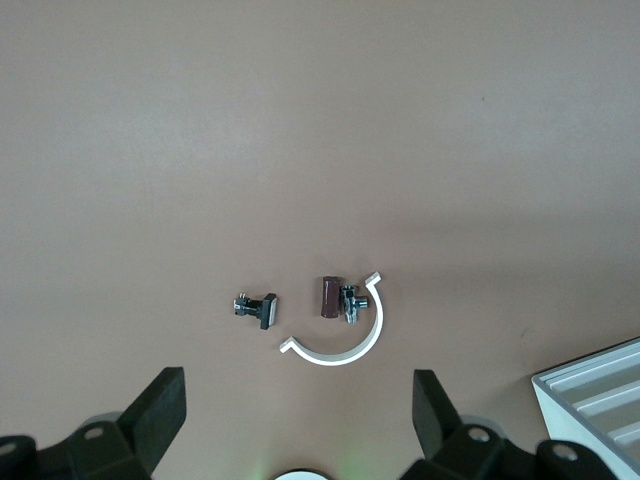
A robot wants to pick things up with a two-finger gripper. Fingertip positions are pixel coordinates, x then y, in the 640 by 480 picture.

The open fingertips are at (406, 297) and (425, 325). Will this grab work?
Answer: No

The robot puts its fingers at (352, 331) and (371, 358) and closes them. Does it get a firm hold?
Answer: Yes

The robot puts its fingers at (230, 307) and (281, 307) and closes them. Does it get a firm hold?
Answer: Yes

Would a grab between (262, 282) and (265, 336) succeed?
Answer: Yes

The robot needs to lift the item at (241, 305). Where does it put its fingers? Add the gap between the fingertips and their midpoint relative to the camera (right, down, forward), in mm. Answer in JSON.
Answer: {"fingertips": [[255, 293], [256, 329]], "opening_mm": 59, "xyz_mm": [-106, 107, 615]}

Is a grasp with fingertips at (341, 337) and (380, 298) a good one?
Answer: No

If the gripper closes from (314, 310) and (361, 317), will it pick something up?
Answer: Yes

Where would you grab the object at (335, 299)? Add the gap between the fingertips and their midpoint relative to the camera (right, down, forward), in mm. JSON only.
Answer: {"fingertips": [[319, 319], [357, 279]], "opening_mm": 89, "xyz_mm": [24, 88, 616]}

